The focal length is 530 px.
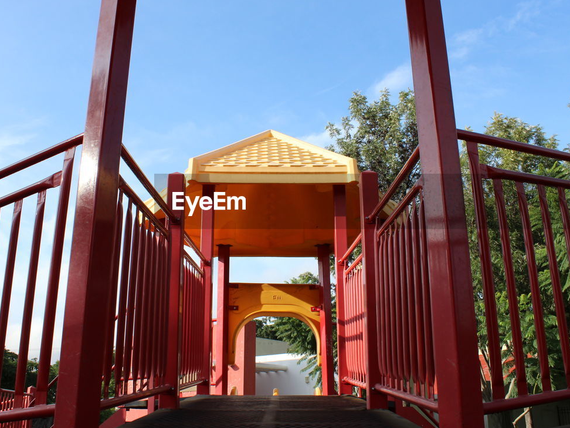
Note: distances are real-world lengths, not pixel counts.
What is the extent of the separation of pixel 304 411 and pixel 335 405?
0.41 m

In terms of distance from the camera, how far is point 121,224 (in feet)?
7.38

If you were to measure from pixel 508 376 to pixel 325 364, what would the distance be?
6130mm

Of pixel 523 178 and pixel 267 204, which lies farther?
pixel 267 204

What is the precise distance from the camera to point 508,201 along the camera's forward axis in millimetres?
17584

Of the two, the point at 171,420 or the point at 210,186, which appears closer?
the point at 171,420

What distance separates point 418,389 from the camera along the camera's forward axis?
7.67 ft

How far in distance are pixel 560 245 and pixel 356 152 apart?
11.0m

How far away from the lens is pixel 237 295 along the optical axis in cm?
834

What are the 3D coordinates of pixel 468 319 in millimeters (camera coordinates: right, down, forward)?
(635, 366, 1882)

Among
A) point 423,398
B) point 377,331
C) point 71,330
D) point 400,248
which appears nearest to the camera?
point 71,330

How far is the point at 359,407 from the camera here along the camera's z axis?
3458 millimetres

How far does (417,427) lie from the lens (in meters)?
2.45

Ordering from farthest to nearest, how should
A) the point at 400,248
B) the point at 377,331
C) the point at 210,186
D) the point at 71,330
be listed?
the point at 210,186, the point at 377,331, the point at 400,248, the point at 71,330

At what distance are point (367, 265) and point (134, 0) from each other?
7.01 ft

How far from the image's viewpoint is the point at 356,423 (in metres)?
2.66

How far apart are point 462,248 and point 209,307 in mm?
3938

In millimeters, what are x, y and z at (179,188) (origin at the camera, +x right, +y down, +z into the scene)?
(-824, -202, 4134)

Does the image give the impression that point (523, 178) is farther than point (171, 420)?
No

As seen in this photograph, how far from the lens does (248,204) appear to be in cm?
759

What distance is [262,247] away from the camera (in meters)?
9.39

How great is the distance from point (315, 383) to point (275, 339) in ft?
46.1

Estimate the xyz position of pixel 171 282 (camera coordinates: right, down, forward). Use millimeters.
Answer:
(-782, 468, 3654)
